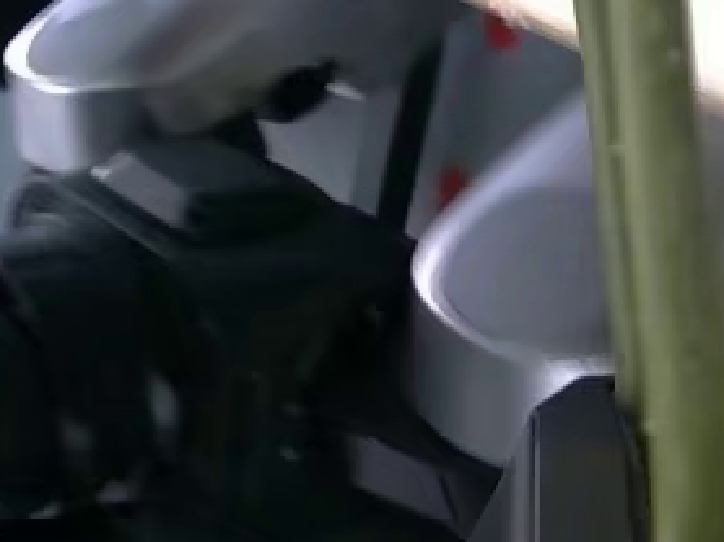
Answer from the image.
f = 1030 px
how far is it the surface at (53, 221) to the surface at (224, 468)
Answer in millimeters. -> approximately 84 millimeters
How much distance separates the camera from the surface at (53, 221) in millimeters? -> approximately 303 millimeters
Calculate the distance from the surface at (631, 494) to the surface at (582, 304). Answer in millimeters. -> approximately 212 millimeters
Estimate depth: the surface at (224, 468). Answer in millimeters. -> approximately 302 millimeters
How far off is the surface at (73, 242) from whoever took this picture in millimeters? -> approximately 293 millimeters
How far does the camera sit from the surface at (169, 452) in millimeters? -> approximately 297 millimeters
Kindly provide the distance between the surface at (172, 473) and the surface at (169, 452). Answer in millimeters. -> approximately 7 millimeters
Camera-wise, the surface at (582, 304) or the surface at (631, 494), which is closer? -> the surface at (631, 494)
